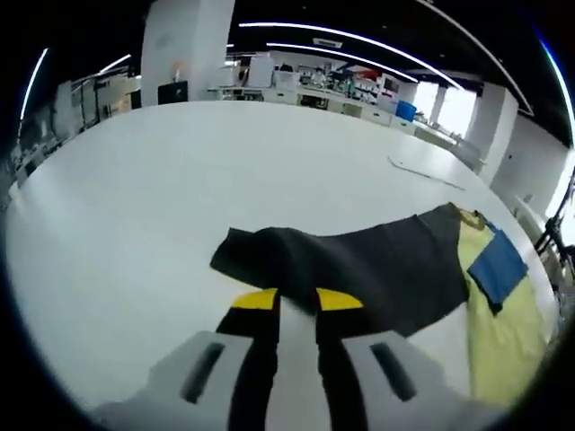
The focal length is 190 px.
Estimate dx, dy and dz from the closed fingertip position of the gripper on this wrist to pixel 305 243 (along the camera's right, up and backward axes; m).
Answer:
(0.010, 0.025, -0.021)

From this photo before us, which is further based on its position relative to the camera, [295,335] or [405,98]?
[405,98]

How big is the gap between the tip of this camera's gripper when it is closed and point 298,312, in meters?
0.024

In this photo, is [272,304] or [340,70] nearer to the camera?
[272,304]

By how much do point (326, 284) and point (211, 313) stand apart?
0.088m

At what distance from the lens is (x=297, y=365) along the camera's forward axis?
0.307 feet

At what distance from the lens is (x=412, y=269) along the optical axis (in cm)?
16.1

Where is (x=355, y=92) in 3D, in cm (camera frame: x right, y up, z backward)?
(177.6, 349.6, -460.1)

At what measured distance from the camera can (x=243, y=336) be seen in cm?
6.4

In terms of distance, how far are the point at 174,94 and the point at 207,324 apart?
98.22 inches

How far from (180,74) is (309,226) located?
2.627 metres

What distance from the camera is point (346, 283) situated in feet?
0.446

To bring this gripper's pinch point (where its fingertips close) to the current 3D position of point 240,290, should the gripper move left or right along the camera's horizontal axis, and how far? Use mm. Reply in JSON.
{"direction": "left", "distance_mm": 39}

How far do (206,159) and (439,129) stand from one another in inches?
212.43

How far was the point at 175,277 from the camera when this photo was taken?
127mm

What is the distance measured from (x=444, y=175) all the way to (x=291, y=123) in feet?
1.686

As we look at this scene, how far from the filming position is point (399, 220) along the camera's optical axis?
0.745 ft

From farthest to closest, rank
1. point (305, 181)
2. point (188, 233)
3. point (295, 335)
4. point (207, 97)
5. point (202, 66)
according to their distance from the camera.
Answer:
1. point (207, 97)
2. point (202, 66)
3. point (305, 181)
4. point (188, 233)
5. point (295, 335)

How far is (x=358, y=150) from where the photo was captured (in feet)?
1.417

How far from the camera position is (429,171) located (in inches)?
17.17

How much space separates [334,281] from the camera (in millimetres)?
136

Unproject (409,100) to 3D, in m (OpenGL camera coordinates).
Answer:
(3.732, 3.641, -4.569)

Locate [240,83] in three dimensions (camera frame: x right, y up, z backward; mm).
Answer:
(-674, 1568, -1878)

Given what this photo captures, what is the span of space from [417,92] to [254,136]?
6897 millimetres

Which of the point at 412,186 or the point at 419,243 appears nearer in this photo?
the point at 419,243

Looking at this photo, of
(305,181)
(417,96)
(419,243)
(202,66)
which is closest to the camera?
(419,243)

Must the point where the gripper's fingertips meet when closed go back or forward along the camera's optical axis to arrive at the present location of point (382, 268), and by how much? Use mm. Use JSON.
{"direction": "forward", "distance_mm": 35}
